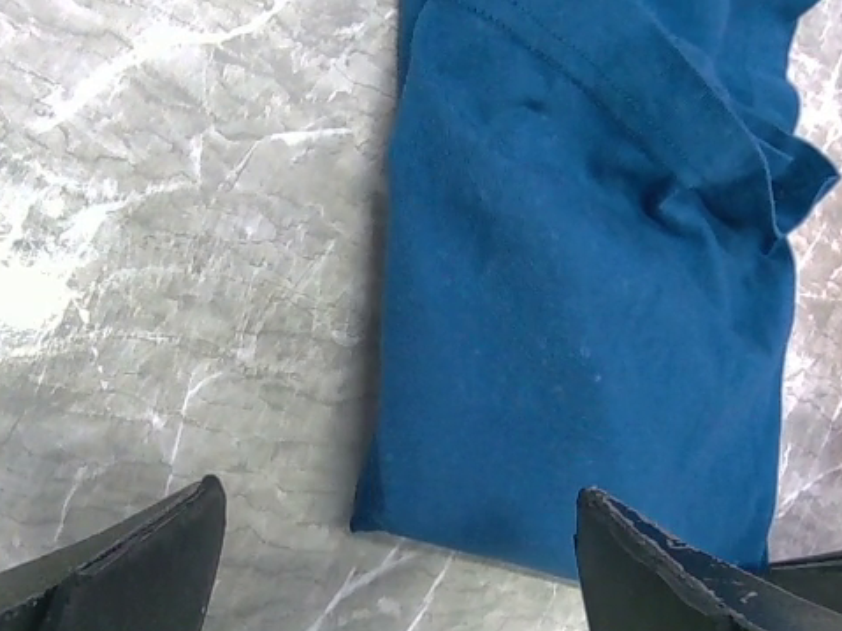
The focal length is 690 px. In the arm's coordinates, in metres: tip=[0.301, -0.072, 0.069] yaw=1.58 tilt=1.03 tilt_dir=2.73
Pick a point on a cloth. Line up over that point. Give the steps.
Cloth: pixel (605, 178)
Going straight down, the gripper lands at: (291, 483)
Error right in the picture ≈ 0.104 m
Error up in the picture ≈ 0.104 m
Picture right, in the arm's axes = (cos(yaw), sin(yaw)) = (cos(1.58), sin(1.58)) = (-0.009, 1.000)
Picture up, in the arm's axes = (-sin(yaw), cos(yaw)) = (-1.000, -0.009)
Move = error right · picture right + error up · picture up = 0.104 · (-0.009, 1.000) + 0.104 · (-1.000, -0.009) = (-0.105, 0.103) m
New position = tip + move = (0.301, -0.072) + (-0.105, 0.103) = (0.196, 0.031) m
Length of the move = √((-0.105)² + 0.103²) = 0.147 m
Already lined up (within 0.02 m)? 0.147 ≥ 0.02, so no
